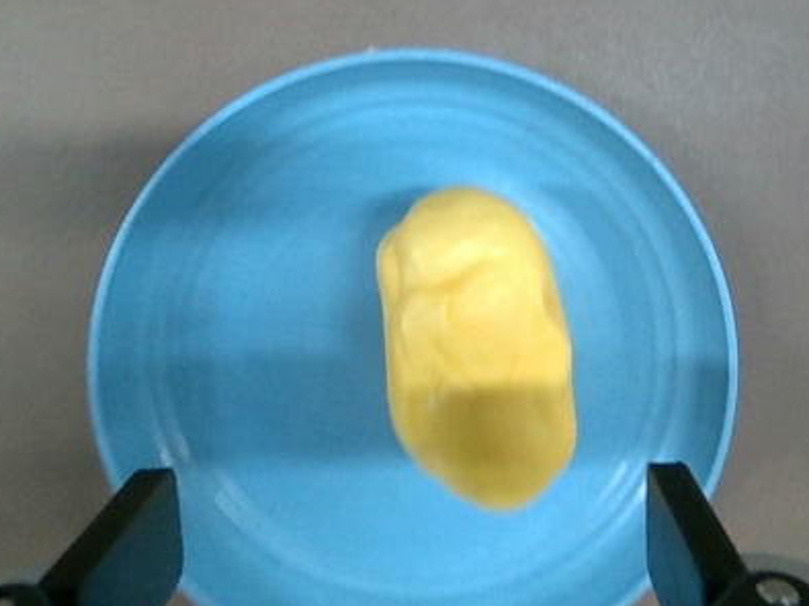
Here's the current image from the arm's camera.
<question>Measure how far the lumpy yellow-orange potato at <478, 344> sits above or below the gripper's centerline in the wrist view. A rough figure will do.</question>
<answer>Around 14 millimeters up, I think.</answer>
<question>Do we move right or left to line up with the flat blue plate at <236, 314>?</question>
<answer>Should be left.</answer>
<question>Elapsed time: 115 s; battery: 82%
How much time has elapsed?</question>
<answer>The elapsed time is 115 s.</answer>
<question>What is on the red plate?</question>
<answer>The plate is blue; a yellow lump is on it</answer>
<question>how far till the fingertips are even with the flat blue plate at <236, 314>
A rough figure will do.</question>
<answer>Still 93 millimeters.</answer>
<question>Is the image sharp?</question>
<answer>No, the image looks soft and slightly blurry.</answer>
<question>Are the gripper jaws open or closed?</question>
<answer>Open, spread apart</answer>
